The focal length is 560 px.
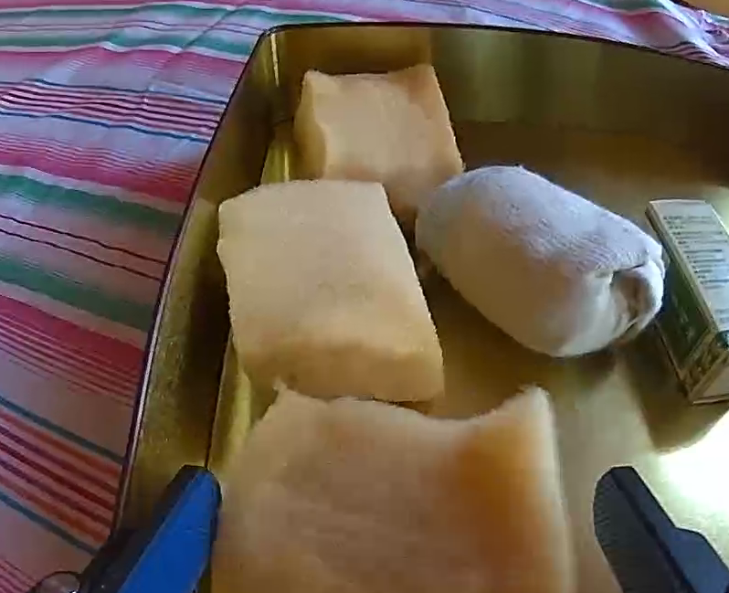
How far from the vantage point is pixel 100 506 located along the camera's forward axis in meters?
0.151

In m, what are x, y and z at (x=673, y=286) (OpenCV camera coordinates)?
(0.104, -0.004, 0.170)

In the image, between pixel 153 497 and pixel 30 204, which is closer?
pixel 153 497

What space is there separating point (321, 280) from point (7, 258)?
15.6 centimetres

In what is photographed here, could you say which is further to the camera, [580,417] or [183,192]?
[183,192]

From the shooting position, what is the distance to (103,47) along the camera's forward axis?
0.316 meters

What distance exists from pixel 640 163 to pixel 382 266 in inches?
6.47

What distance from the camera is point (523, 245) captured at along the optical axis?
15.7cm

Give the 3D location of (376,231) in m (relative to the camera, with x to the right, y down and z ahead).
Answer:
(0.004, -0.020, 0.169)

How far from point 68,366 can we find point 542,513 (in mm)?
163

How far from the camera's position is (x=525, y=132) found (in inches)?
9.93

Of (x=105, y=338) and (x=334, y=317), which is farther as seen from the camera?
(x=105, y=338)

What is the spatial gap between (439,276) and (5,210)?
0.674 feet

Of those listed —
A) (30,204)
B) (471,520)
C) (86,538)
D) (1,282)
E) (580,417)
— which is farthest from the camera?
(30,204)

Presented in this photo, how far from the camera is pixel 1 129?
26.8cm

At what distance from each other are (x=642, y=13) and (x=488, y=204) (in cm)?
30.2

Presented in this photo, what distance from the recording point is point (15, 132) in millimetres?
264

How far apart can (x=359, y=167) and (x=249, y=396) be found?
0.281 feet

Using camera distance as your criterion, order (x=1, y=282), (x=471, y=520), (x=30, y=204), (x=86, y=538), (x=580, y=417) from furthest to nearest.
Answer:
1. (x=30, y=204)
2. (x=1, y=282)
3. (x=580, y=417)
4. (x=86, y=538)
5. (x=471, y=520)

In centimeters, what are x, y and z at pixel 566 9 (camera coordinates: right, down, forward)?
(14.1, -20.8, 34.7)

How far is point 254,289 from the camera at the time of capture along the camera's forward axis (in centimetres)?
15.2

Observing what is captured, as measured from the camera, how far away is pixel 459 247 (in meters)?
0.170

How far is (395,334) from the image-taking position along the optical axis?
0.486 ft
